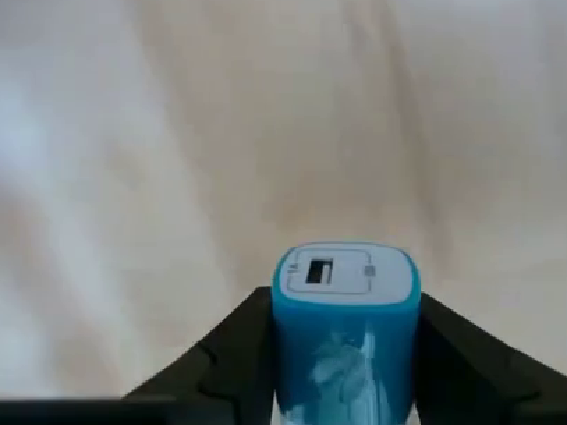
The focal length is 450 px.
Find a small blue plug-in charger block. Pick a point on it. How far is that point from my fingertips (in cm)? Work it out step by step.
Where the fingertips would meet: at (342, 308), depth: about 10.9 cm
Small blue plug-in charger block: at (346, 293), depth: about 8.4 cm
Forward = object depth - fingertip depth = 8.4 - 10.9 = -2.5 cm
Right of the fingertips: about -0.2 cm
Down from the fingertips: about -0.7 cm
Straight-line distance = sqrt(forward^2 + right^2 + down^2) = sqrt((-2.5)^2 + (-0.2)^2 + (-0.7)^2) = 2.6 cm
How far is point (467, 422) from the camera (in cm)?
7.1
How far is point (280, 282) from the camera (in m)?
0.089
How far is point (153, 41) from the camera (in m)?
0.137
